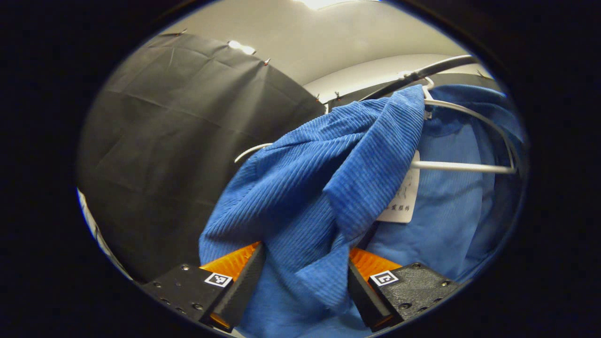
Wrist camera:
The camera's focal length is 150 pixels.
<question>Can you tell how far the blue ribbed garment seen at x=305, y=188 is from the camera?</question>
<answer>108 millimetres.</answer>
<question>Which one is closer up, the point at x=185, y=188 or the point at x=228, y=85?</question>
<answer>The point at x=185, y=188.</answer>
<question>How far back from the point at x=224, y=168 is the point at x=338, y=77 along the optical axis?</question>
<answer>1249 millimetres.</answer>
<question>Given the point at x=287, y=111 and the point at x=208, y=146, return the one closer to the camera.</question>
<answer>The point at x=208, y=146.</answer>
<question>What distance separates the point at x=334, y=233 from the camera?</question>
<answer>98 millimetres.</answer>
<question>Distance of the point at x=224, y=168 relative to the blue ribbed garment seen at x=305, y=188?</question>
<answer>566 millimetres.</answer>
